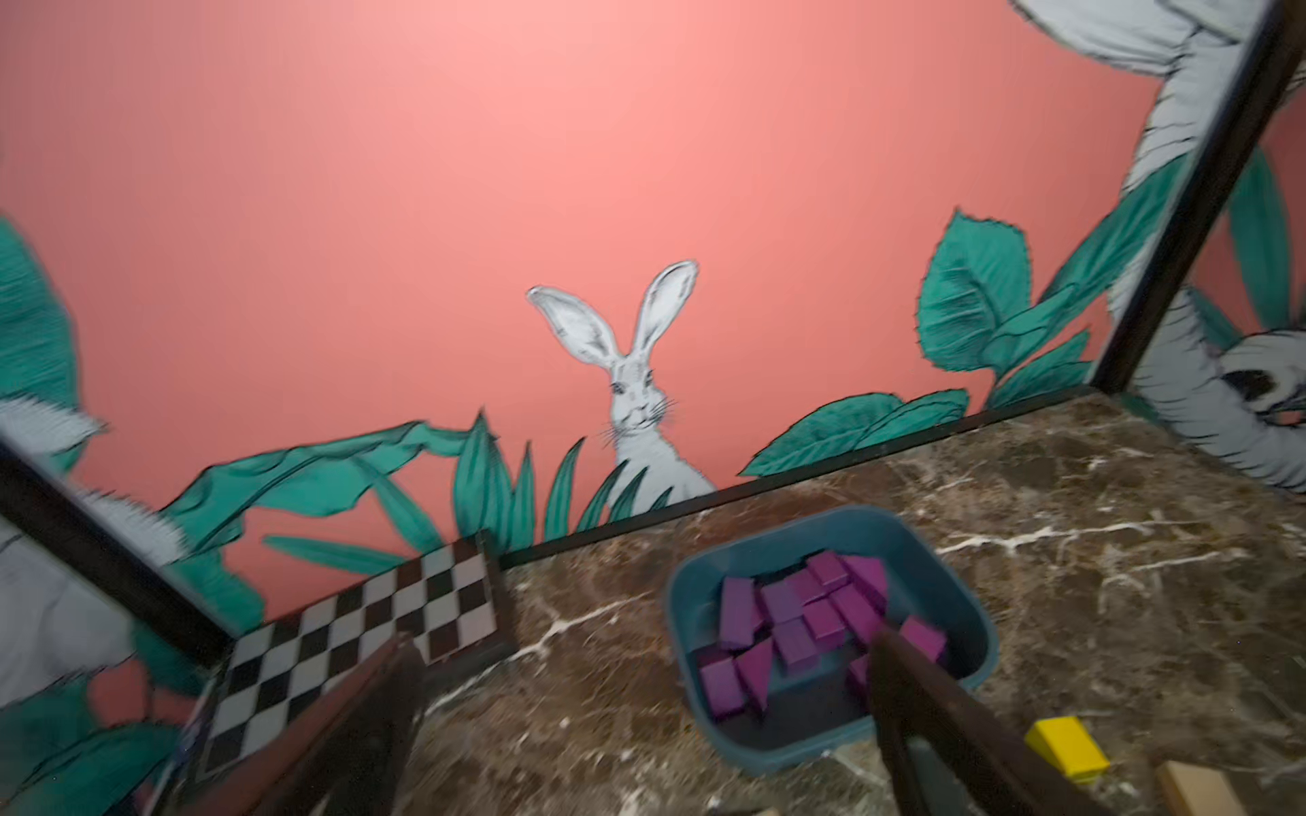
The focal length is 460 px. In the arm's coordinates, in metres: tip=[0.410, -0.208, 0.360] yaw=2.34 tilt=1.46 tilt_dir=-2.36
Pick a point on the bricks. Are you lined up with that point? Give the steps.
Bricks: pixel (797, 630)
Spot straight below the gripper: below the picture
Offset right in the picture: about 0.097 m
Offset up in the picture: about 0.180 m
Picture right, in the arm's axes = (cos(yaw), sin(yaw)) = (cos(2.34), sin(2.34)) = (-0.696, 0.718)
Picture up, in the arm's axes = (-sin(yaw), cos(yaw)) = (-0.718, -0.696)
Move = offset right * picture right + offset up * picture up = 0.097 * (-0.696, 0.718) + 0.180 * (-0.718, -0.696) = (-0.197, -0.056) m
Target = tip + move = (0.410, -0.208) + (-0.197, -0.056) = (0.213, -0.264) m
Distance to move = sqrt((-0.197)^2 + (-0.056)^2) = 0.205 m
Lined up (within 0.02 m)? 0.205 >= 0.02, so no
